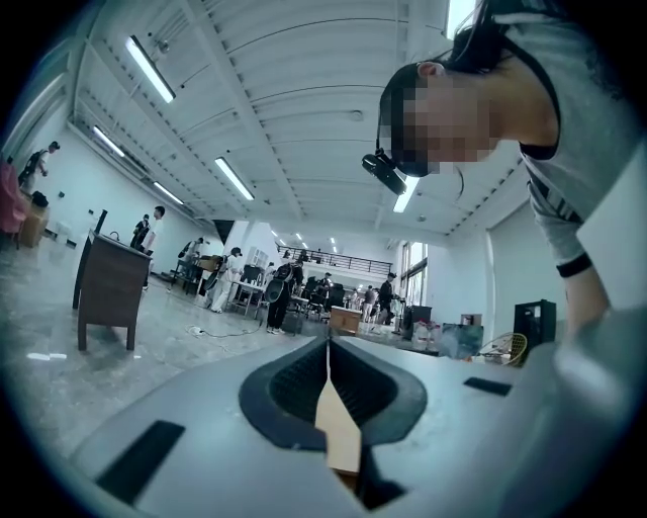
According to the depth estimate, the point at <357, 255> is 603 cm from the camera.
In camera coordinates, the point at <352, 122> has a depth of 149 cm.
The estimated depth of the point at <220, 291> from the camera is 307 cm.
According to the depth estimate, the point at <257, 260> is 504 cm from the camera.
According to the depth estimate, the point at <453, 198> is 213 cm from the camera.
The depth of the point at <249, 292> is 344 cm.
